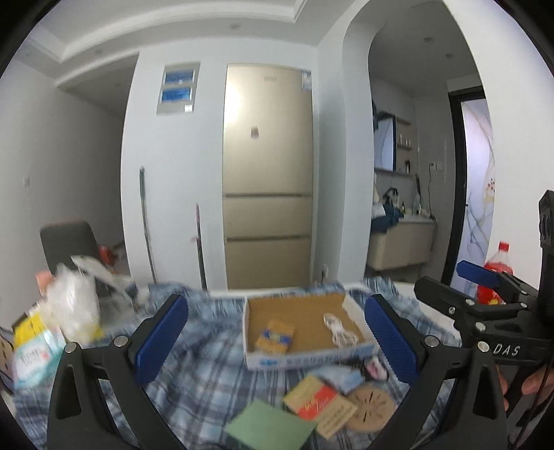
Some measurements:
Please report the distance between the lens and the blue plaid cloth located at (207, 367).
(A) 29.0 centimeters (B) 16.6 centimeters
A

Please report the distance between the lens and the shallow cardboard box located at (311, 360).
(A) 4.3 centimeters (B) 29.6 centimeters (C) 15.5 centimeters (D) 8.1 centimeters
B

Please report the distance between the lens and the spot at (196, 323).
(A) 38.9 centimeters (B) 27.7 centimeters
A

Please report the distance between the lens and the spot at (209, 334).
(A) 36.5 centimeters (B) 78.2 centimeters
A

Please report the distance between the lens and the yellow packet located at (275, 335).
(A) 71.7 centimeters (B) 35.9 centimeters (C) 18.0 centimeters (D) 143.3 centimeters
B

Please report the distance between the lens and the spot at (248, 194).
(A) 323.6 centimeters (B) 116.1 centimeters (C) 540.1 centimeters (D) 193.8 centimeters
B

